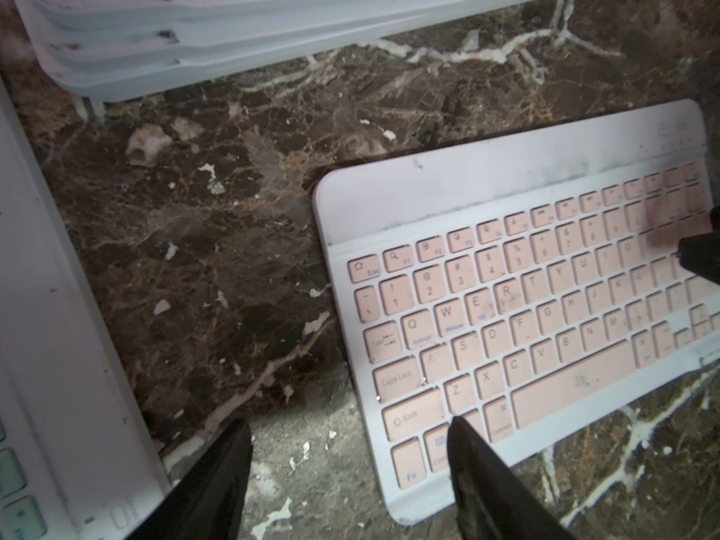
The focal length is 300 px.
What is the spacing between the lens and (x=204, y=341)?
11.8 centimetres

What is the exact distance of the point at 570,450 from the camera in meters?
0.172

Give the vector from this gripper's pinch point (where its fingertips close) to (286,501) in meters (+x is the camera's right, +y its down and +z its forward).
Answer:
(-0.027, 0.043, 0.032)

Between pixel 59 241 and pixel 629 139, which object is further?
pixel 629 139

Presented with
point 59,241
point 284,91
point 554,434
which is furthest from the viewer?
point 554,434

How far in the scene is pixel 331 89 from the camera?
0.132 meters

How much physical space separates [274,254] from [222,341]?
0.127ft

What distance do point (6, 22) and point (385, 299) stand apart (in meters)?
0.169

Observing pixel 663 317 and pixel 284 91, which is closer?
pixel 284 91

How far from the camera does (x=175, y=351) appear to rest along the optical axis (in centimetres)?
11.5

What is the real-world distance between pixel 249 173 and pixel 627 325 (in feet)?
0.721

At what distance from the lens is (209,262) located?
11.8cm

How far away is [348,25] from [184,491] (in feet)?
0.534

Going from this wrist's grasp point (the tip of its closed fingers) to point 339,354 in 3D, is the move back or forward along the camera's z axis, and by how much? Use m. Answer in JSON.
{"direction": "forward", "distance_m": 0.038}

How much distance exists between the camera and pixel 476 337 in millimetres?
154

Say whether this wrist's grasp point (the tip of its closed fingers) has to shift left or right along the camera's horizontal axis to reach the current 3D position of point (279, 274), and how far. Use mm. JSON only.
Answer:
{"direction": "left", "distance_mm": 30}

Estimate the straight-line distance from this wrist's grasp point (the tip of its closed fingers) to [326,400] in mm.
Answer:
39

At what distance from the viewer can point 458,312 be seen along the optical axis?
0.151 m

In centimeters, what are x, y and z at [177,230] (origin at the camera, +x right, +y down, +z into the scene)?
(-7.1, -1.5, 11.5)

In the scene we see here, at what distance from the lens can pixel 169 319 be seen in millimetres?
115

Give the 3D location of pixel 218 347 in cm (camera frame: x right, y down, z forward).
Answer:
(-5.7, 2.9, 12.0)

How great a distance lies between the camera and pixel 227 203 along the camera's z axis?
120 millimetres

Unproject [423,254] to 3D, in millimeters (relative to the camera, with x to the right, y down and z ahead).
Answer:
(30, -7, 145)

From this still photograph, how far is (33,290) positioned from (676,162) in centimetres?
32.6

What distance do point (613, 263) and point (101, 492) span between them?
259 millimetres

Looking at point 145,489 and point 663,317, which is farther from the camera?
point 663,317

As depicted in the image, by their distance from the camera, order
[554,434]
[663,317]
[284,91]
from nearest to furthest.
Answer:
1. [284,91]
2. [554,434]
3. [663,317]
